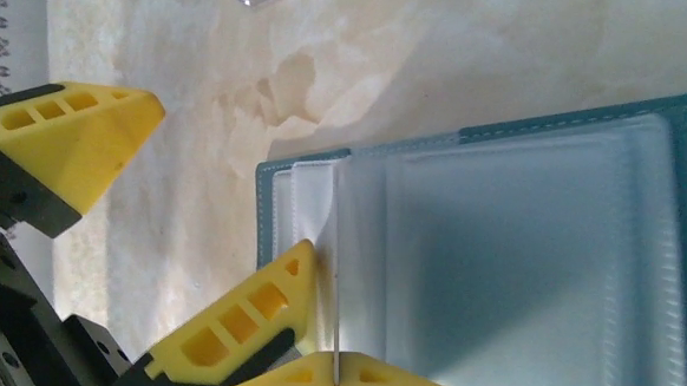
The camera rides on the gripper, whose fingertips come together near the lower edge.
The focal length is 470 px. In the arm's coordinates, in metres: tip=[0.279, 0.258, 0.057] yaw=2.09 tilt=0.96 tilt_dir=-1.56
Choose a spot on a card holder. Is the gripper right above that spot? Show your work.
Card holder: at (510, 290)
Where the gripper would land: (455, 335)
Offset right in the image ≈ 0.015 m
Offset up in the image ≈ 0.014 m
Image right, in the arm's axes = (cos(yaw), sin(yaw)) = (cos(2.09), sin(2.09)) = (-0.496, 0.868)
Image up, in the arm's axes = (-sin(yaw), cos(yaw)) = (-0.868, -0.496)
Move = offset right * image right + offset up * image up = 0.015 * (-0.496, 0.868) + 0.014 * (-0.868, -0.496) = (-0.020, 0.006) m
Goal = tip + move = (0.279, 0.258) + (-0.020, 0.006) = (0.259, 0.264) m
Distance to move = sqrt((-0.020)^2 + 0.006^2) = 0.021 m
Lined up (within 0.02 m)? 0.021 >= 0.02, so no
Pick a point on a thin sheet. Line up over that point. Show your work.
Thin sheet: at (340, 290)
Where the gripper would land: (455, 335)
Offset right in the image ≈ -0.045 m
Offset up in the image ≈ 0.004 m
Image right, in the arm's axes = (cos(yaw), sin(yaw)) = (cos(2.09), sin(2.09)) = (-0.496, 0.868)
Image up, in the arm's axes = (-sin(yaw), cos(yaw)) = (-0.868, -0.496)
Move = offset right * image right + offset up * image up = -0.045 * (-0.496, 0.868) + 0.004 * (-0.868, -0.496) = (0.019, -0.041) m
Goal = tip + move = (0.279, 0.258) + (0.019, -0.041) = (0.298, 0.217) m
Distance to move = sqrt(0.019^2 + (-0.041)^2) = 0.045 m
Already lined up (within 0.02 m)? 0.045 >= 0.02, so no
